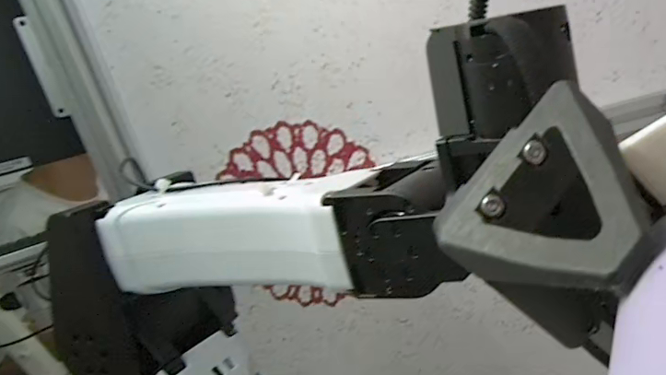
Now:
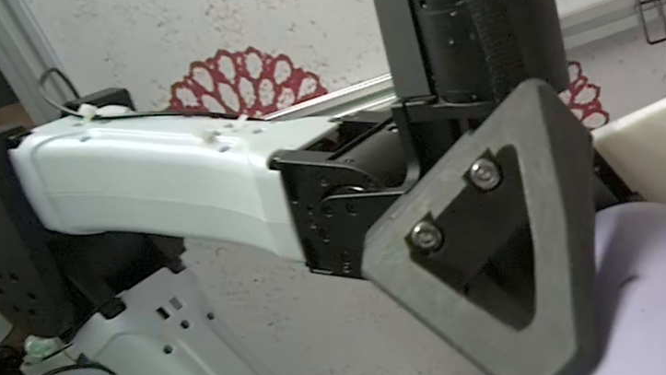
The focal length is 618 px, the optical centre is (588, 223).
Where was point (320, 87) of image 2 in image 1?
[368, 160]
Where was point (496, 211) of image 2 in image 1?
moved
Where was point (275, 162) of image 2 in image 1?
moved
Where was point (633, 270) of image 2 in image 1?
moved
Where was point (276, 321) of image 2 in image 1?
out of view
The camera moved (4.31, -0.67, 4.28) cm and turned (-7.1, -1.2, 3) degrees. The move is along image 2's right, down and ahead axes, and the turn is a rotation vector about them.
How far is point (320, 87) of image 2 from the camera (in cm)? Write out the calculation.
In image 1: (368, 160)
Lens distortion: small, but non-square pixels can throw off triangulation
Estimated depth ≈ 65.7 cm
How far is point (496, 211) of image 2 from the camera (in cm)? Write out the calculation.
In image 1: it moved, so can't triangulate
Estimated depth ≈ 16.0 cm
